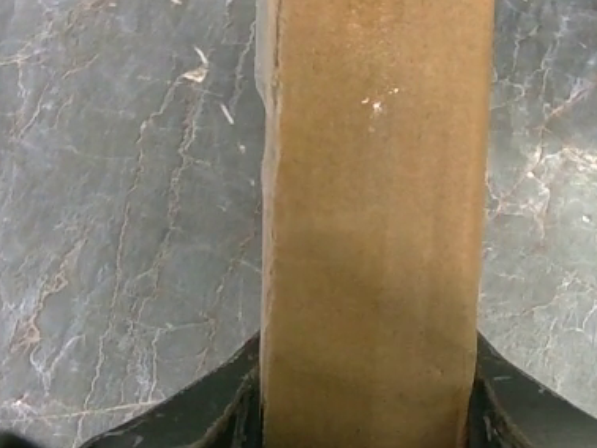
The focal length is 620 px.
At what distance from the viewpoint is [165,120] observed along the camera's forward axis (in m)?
0.23

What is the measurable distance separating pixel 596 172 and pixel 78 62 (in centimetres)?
18.9

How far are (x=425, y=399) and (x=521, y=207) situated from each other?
0.14 m

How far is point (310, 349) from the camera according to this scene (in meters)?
0.09

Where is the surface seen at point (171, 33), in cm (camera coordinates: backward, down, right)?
(-22.8, -6.7, -4.4)

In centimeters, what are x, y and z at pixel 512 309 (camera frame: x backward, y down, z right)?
(-21.6, 3.1, 7.7)

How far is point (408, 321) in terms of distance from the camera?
9.0 cm

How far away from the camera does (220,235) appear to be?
9.10 inches

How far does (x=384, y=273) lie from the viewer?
0.296 ft

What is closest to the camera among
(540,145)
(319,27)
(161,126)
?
(319,27)

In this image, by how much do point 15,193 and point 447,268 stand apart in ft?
0.65

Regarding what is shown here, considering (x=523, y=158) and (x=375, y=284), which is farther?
(x=523, y=158)

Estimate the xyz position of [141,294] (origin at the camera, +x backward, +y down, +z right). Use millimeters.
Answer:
(-238, 26, -58)

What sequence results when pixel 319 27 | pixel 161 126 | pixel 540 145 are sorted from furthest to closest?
pixel 161 126
pixel 540 145
pixel 319 27

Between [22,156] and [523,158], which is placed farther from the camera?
[22,156]

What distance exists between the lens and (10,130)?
0.24 m

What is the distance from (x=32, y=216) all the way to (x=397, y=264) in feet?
0.62

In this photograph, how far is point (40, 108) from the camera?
0.24 metres

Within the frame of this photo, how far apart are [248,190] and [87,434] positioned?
114mm

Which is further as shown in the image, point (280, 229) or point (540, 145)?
point (540, 145)

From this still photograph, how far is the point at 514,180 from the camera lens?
8.36 inches

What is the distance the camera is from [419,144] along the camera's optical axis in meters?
0.09
